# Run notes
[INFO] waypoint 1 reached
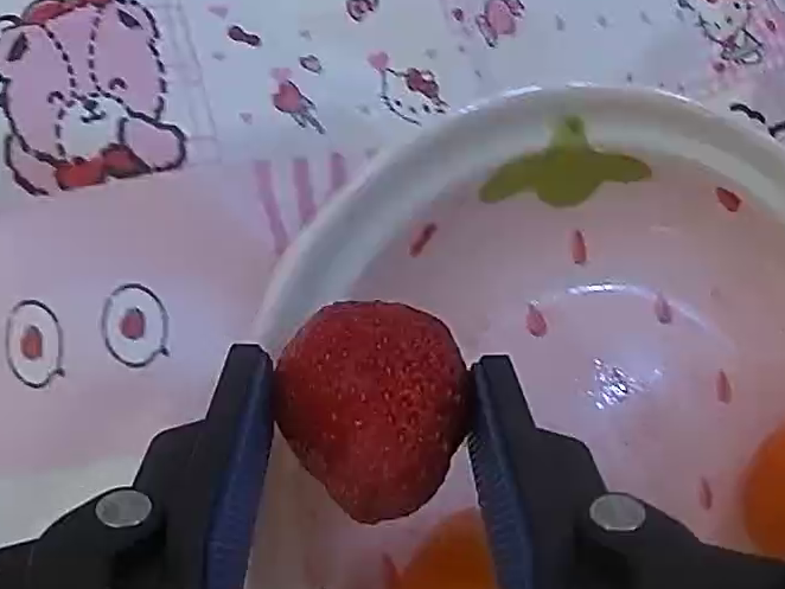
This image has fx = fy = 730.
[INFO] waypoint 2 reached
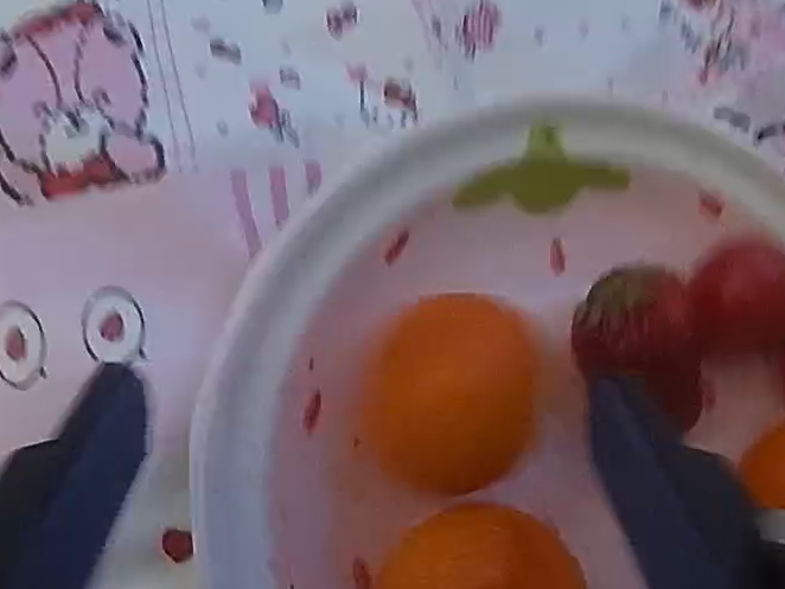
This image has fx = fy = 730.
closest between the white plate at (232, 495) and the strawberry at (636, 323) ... The white plate.
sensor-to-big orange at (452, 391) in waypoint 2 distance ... 146 mm.
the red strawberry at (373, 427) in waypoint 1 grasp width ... 32 mm.
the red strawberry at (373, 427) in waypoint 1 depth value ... 103 mm.
